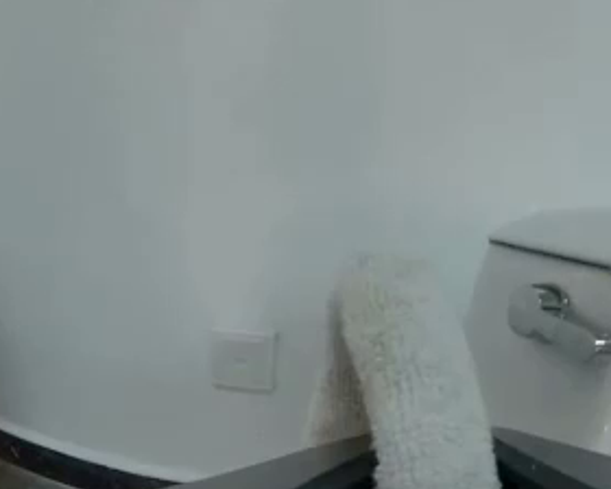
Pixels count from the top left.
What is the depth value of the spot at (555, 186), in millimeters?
Depth: 414 mm.

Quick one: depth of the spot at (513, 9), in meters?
It's roughly 0.372 m from the lens.

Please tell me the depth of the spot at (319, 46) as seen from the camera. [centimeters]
42.0 cm from the camera.

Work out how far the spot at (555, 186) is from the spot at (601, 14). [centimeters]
approx 33.5 cm

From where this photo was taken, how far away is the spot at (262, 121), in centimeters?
44.6 cm or so.

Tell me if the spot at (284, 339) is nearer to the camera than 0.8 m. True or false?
true

